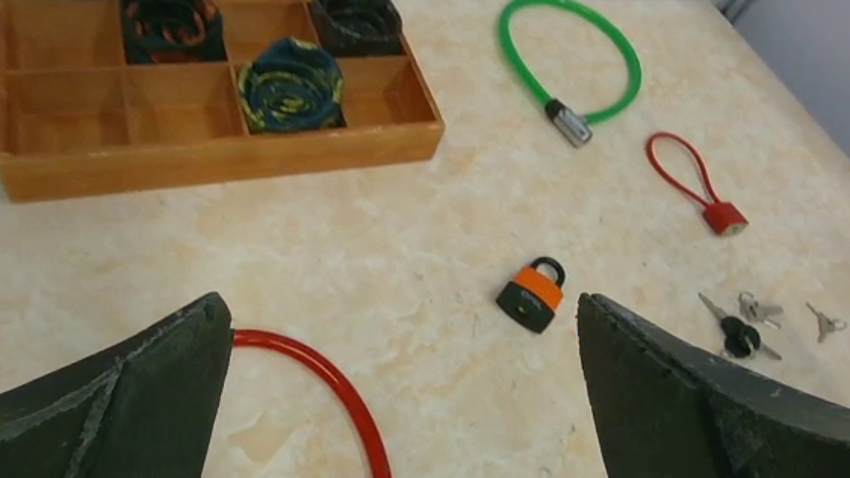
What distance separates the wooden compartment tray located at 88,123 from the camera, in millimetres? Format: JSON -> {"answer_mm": 477}
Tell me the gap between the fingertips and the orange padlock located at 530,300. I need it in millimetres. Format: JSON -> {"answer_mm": 338}
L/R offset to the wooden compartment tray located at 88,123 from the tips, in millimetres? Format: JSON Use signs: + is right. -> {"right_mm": -258}
